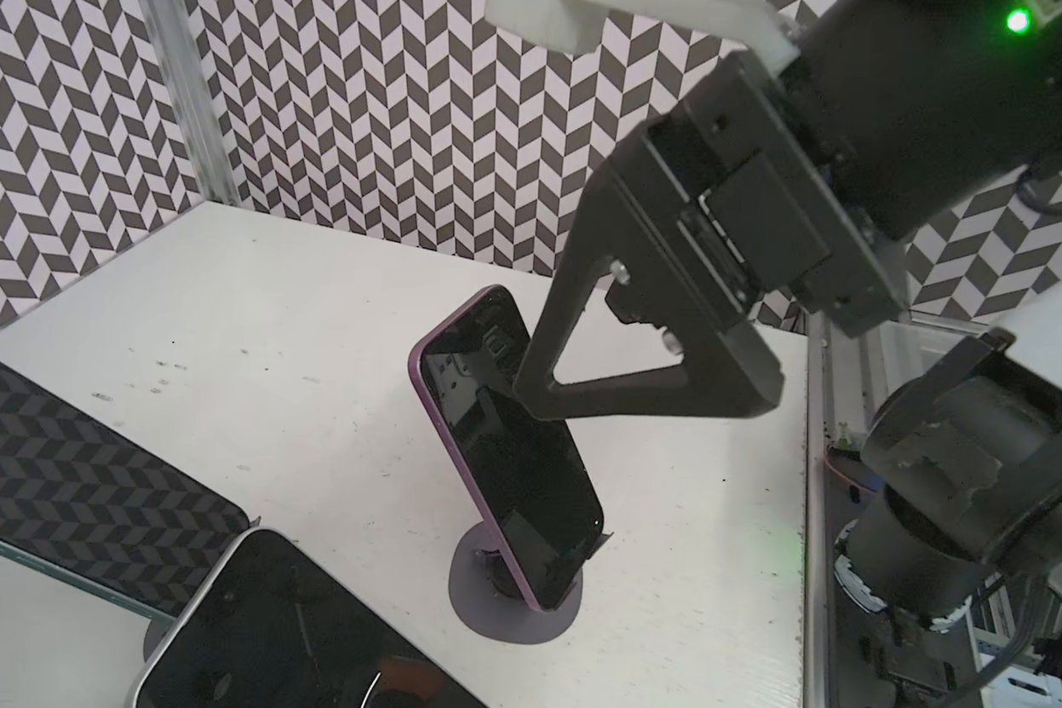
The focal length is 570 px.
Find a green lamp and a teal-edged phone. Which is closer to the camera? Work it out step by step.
Green lamp: pixel (1018, 20), depth ≈ 11.1 cm
Teal-edged phone: pixel (52, 470), depth ≈ 24.0 cm
Depths: 11.1 < 24.0
Closer: green lamp
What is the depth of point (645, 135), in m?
0.128
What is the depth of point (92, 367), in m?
0.497
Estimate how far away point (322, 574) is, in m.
0.213
